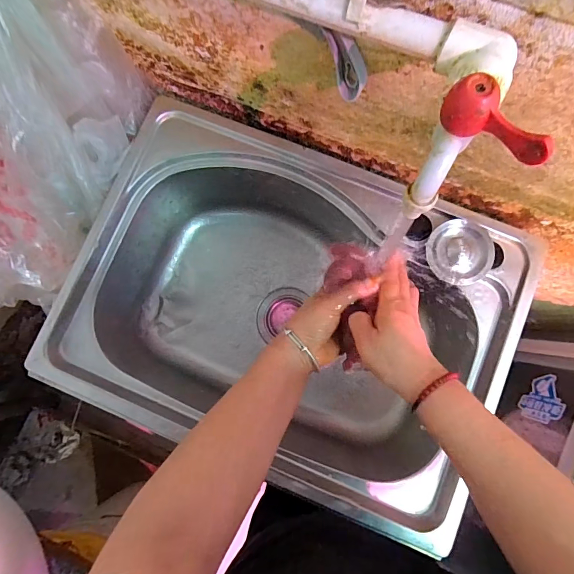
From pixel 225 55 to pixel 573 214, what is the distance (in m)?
0.47

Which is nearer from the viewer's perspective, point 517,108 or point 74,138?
point 517,108

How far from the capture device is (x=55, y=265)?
0.52m

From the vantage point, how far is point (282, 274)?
2.164ft

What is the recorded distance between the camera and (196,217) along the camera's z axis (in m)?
0.65

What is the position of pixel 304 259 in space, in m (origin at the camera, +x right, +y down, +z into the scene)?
(0.031, -0.050, 0.660)

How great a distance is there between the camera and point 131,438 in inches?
43.57

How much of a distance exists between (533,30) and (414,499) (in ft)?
1.59

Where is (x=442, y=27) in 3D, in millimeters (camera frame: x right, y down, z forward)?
(111, -184, 262)

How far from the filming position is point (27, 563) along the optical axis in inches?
18.68

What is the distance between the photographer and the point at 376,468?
1.682 feet

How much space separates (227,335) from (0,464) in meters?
0.97

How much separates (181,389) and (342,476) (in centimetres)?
25.1

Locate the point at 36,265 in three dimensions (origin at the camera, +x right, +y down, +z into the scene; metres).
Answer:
(-0.360, -0.030, 0.529)

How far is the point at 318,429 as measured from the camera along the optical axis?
55.7 centimetres

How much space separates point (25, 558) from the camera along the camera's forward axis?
1.556 feet

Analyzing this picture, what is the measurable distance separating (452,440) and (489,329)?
21.8 centimetres

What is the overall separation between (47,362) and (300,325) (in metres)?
0.33

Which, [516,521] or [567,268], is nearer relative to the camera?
[516,521]

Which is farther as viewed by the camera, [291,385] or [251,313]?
[251,313]

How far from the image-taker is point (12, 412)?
117.3 cm

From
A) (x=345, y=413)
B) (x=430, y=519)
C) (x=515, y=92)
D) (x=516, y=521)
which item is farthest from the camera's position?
(x=345, y=413)

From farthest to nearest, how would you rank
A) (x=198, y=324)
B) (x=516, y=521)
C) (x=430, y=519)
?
(x=198, y=324), (x=430, y=519), (x=516, y=521)
